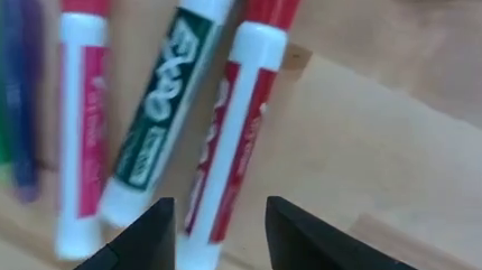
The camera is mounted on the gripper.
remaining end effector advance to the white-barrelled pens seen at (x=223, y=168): 28 mm
